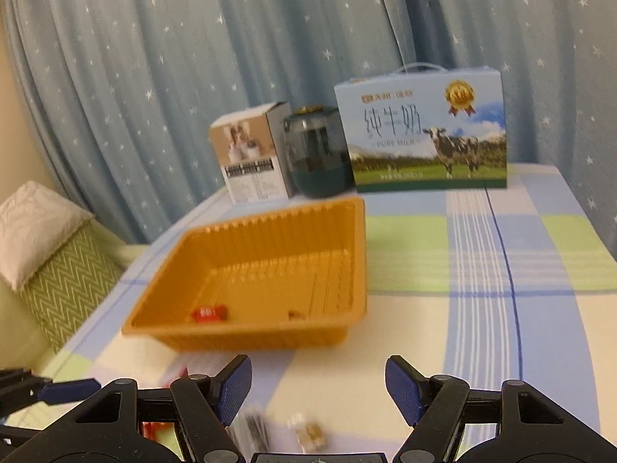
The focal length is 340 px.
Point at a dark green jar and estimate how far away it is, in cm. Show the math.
Location: (317, 155)
Endpoints: (286, 159), (347, 146)
Apparent size = √((347 − 286)² + (159 − 146)²) = 62 px
Actual size ≈ 11.3 cm
Distance = focal length × actual size ÷ apparent size = 340 × 11.3 ÷ 62 = 62.0 cm
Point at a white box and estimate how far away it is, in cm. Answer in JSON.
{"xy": [251, 155], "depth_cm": 61.2}
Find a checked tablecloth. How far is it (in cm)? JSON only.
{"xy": [499, 286], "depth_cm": 33.4}
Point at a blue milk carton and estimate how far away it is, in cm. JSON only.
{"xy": [424, 134], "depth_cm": 48.9}
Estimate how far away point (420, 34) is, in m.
0.541
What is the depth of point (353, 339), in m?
0.334
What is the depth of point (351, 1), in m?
0.481
